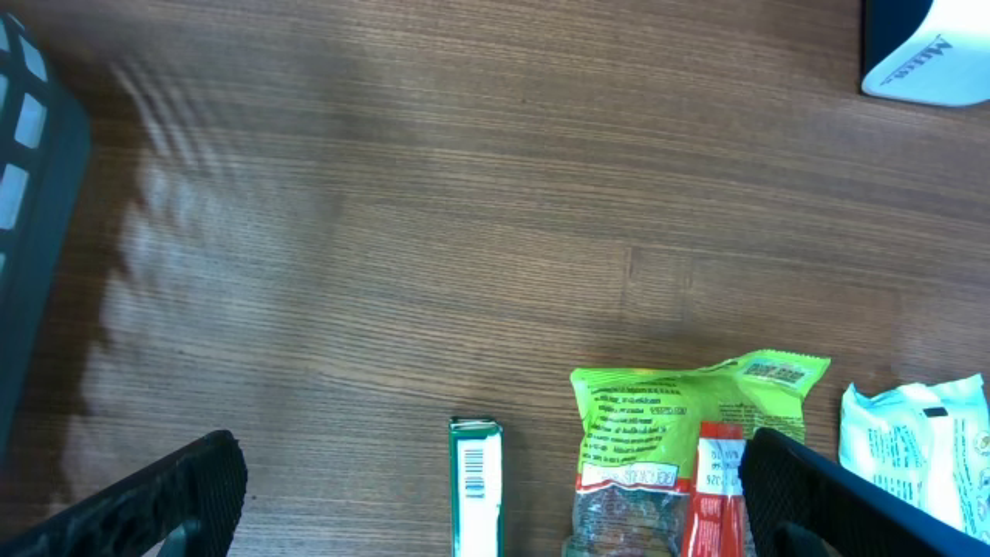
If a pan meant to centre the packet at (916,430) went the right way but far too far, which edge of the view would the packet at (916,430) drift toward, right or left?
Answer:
left
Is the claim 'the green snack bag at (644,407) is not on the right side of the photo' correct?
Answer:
no
